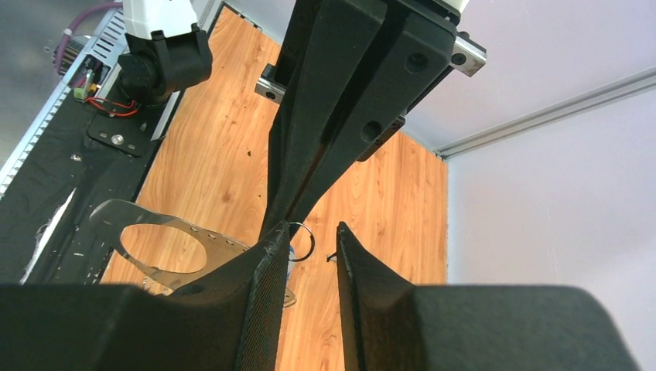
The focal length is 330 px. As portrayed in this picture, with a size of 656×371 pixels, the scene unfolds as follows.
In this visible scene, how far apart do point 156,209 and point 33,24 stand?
273mm

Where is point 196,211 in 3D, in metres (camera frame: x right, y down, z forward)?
(-0.188, 0.041, 0.484)

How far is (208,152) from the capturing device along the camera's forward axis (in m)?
0.520

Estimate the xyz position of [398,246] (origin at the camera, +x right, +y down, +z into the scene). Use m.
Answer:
(0.165, 0.142, 0.744)

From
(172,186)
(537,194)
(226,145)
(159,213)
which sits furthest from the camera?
(537,194)

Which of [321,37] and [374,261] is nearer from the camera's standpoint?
[374,261]

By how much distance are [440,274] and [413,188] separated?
22.3 cm

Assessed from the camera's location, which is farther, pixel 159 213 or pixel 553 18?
pixel 553 18

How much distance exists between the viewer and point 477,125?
2.926 ft

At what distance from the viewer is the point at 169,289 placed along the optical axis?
43.8 centimetres

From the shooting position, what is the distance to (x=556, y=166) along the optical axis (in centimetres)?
75.0

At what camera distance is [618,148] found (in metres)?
0.673

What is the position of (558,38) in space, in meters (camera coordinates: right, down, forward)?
(0.449, -0.280, 0.634)

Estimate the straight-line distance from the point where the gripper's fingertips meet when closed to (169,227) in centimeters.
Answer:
37.4

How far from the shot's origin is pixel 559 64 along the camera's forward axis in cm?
68.3

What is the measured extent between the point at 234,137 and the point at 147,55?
0.207 meters

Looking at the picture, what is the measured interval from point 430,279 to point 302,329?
15.11 inches

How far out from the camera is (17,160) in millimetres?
372

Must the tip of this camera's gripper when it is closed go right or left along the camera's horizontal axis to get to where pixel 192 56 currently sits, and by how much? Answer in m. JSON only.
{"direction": "left", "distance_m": 0.149}

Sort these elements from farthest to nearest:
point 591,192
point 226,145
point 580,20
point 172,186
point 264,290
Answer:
point 591,192 → point 580,20 → point 226,145 → point 172,186 → point 264,290

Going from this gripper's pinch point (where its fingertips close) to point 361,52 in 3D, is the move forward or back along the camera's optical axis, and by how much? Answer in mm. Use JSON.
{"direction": "back", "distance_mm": 29}

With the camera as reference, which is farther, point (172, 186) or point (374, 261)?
point (172, 186)

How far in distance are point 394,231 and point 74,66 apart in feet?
2.083

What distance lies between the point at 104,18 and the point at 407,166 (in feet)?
2.204

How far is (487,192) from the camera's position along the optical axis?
858 millimetres

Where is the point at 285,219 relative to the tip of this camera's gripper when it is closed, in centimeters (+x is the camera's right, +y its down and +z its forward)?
(-1.2, -0.3, 0.7)

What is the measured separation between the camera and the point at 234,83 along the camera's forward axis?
58.1 cm
